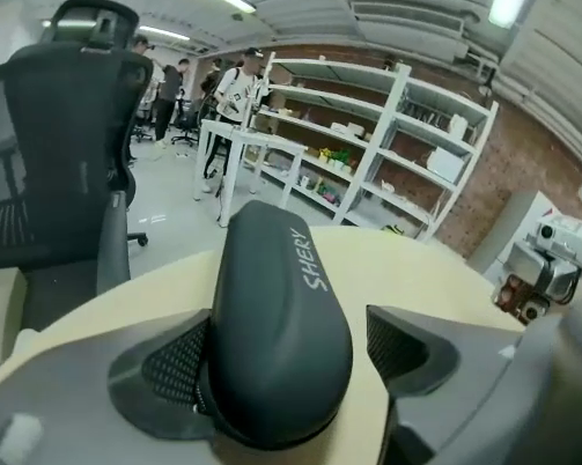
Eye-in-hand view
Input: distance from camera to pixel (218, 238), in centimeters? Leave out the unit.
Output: 120.6
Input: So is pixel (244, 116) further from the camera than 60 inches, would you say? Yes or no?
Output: No
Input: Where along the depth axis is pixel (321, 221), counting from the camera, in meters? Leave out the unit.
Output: 1.979
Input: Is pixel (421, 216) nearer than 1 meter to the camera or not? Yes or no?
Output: No
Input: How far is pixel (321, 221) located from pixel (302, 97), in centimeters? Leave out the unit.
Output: 184.6
